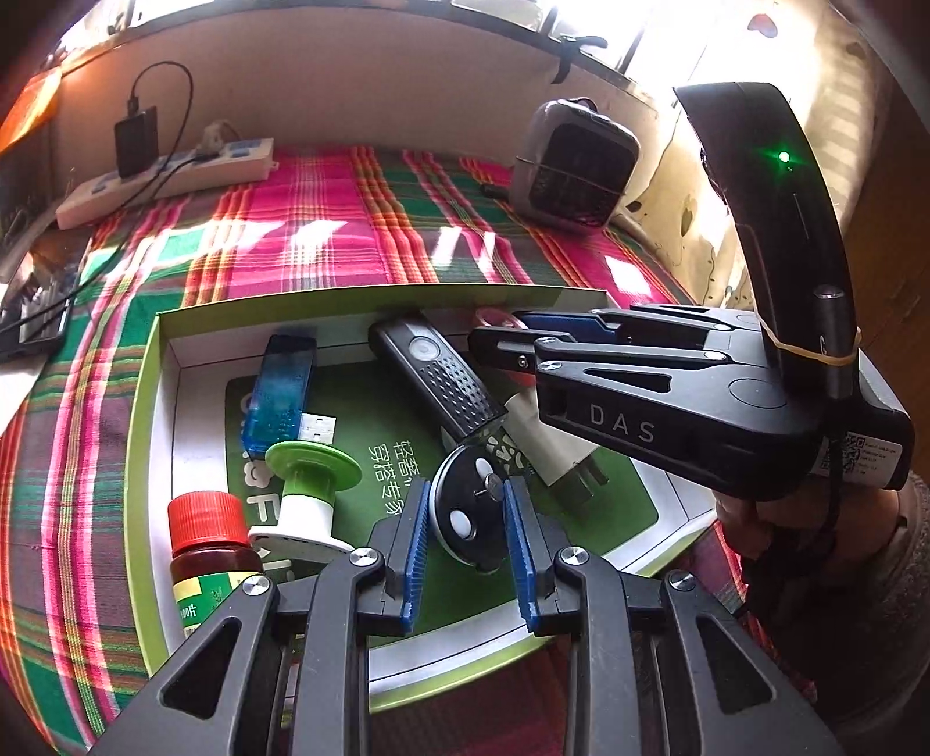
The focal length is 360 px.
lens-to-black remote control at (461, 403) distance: 13.7 centimetres.
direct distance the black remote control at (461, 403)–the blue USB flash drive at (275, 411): 7.1 centimetres.
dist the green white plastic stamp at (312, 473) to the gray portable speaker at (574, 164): 33.3 centimetres.
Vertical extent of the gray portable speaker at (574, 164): 12.4 centimetres.
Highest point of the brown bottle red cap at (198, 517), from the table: 3.1 centimetres.
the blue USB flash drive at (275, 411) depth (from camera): 11.9 centimetres.
